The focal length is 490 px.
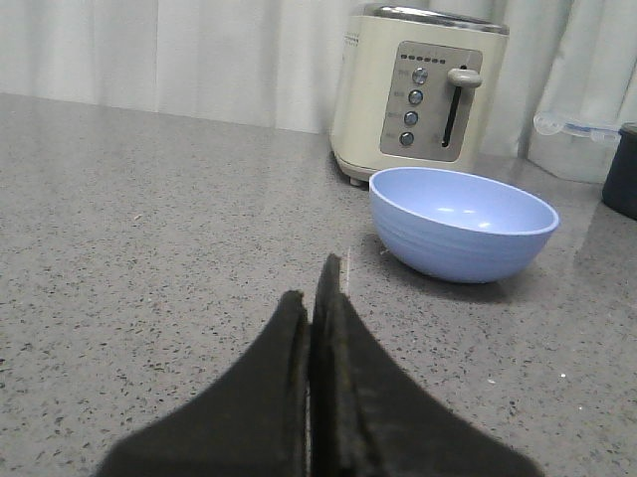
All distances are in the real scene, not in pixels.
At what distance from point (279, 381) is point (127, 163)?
47.8cm

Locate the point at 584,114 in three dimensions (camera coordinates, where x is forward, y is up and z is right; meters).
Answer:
(0.765, 0.158, 0.413)

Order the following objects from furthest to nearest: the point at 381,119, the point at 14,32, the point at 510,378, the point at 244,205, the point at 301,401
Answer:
the point at 14,32, the point at 381,119, the point at 244,205, the point at 510,378, the point at 301,401

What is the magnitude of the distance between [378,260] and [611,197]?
36.7 cm

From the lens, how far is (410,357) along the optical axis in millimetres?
261

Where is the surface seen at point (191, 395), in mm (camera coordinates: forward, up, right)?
(216, -79, -56)

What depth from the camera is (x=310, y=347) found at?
0.108 metres

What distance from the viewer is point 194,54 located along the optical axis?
0.709m

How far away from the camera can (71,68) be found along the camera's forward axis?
2.334ft

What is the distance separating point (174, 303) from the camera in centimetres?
28.0

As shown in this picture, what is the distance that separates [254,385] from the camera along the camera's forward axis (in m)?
0.072

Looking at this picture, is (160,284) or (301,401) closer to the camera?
(301,401)

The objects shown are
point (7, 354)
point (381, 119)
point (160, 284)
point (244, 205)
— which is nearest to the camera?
point (7, 354)

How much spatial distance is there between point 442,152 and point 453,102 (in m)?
0.050

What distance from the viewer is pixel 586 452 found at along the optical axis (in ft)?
0.703

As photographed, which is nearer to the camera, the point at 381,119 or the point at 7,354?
the point at 7,354

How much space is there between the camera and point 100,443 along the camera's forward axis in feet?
0.616

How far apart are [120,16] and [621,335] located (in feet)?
2.282

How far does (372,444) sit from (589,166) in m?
0.711

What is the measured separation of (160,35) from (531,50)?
533 millimetres

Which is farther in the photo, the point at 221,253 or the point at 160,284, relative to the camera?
the point at 221,253

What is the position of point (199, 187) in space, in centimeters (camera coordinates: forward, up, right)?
(46.6, 2.8, -11.4)

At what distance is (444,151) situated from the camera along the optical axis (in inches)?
19.53
